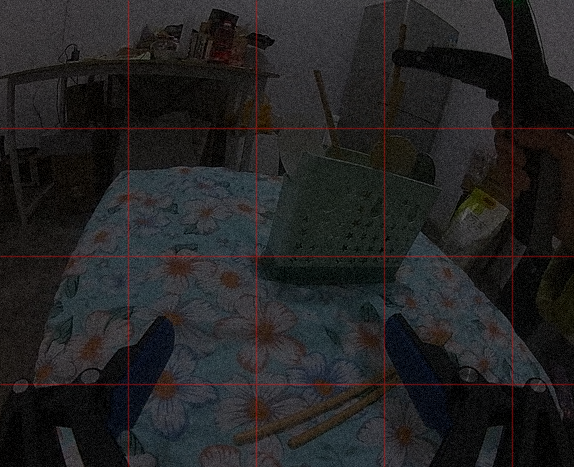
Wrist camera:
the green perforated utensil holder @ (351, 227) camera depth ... 11.4 in
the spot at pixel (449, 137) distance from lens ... 77.1 in
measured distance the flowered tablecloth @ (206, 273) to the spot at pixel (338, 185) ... 6.0 in
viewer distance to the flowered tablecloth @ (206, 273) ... 10.4 in
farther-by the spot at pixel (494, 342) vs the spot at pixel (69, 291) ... 2.7 in
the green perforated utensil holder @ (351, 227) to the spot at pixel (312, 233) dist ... 1.8 in
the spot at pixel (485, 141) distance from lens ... 63.6 in
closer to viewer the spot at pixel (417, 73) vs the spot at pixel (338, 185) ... the spot at pixel (338, 185)
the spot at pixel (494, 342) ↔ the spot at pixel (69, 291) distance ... 20.1 in
